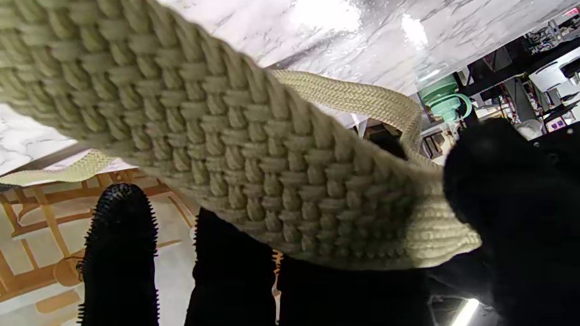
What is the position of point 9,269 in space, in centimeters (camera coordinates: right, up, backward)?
(-42.1, -16.1, -54.6)

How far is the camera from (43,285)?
1.863 feet

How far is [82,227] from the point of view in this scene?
0.657 metres

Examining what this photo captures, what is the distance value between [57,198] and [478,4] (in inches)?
28.62

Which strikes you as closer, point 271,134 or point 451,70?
point 271,134

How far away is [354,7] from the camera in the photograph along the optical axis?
33.8 centimetres

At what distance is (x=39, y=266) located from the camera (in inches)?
22.75

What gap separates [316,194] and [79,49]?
0.062 meters

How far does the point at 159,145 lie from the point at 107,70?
2.0cm

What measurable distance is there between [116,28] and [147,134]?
2.4cm

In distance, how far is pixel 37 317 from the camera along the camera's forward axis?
1.768 feet

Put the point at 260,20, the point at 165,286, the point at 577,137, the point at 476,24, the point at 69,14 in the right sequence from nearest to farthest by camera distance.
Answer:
the point at 69,14 < the point at 577,137 < the point at 260,20 < the point at 476,24 < the point at 165,286

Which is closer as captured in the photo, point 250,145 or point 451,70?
point 250,145

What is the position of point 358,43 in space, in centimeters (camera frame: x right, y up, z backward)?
(8.1, 14.1, -42.4)

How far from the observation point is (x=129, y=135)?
3.40 inches

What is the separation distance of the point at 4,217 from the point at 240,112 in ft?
2.182

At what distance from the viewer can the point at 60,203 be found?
2.112 feet

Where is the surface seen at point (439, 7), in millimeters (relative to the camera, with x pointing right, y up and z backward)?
(171, 178, -409)

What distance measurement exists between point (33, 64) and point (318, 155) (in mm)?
66

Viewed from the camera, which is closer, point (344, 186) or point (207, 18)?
point (344, 186)

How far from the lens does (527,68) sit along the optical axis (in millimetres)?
845

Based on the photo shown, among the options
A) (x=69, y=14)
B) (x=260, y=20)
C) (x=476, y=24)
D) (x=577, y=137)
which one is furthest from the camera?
(x=476, y=24)

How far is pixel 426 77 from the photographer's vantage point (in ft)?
2.393
